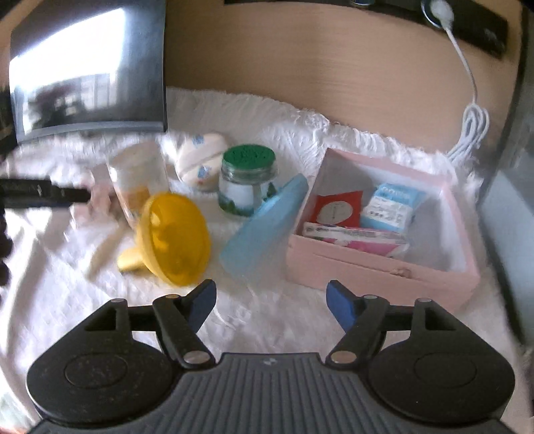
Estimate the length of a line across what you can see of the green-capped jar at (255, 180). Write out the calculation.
Real span: about 6.7 cm
Edge pixels: (219, 179), (276, 181)
Span in pixels = sqrt((276 - 219)^2 + (181 - 179)^2) = 57 px
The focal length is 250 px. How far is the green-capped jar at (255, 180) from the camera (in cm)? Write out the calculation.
Distance = focal length * real span / span in pixels = 250 * 6.7 / 57 = 29.4 cm
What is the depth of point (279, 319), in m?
0.213
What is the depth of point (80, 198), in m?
0.193
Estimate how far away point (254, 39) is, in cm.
33.8
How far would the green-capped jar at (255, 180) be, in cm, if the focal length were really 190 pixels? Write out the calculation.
Distance = focal length * real span / span in pixels = 190 * 6.7 / 57 = 22.3 cm
